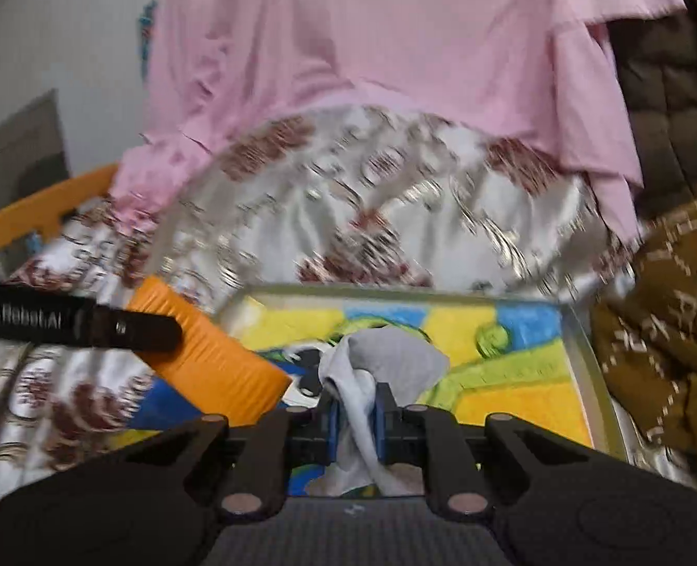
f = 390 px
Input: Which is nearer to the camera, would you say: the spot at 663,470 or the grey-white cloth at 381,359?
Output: grey-white cloth at 381,359
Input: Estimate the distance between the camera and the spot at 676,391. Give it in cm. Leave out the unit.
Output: 20.5
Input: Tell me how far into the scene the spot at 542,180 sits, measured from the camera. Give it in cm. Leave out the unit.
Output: 43.2
